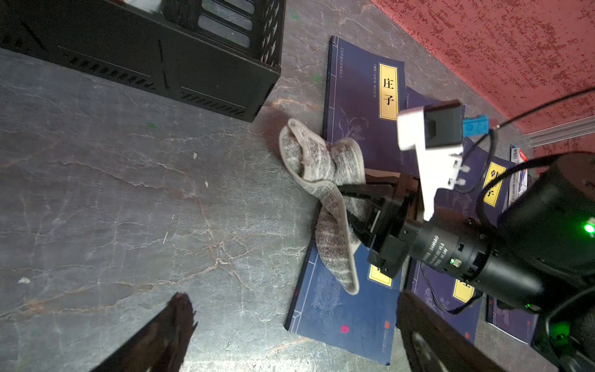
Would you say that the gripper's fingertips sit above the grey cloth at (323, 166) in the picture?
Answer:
No
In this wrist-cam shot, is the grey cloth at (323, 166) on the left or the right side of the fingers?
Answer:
Right
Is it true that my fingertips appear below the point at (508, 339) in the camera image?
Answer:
No
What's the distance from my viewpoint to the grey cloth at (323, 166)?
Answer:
223 mm
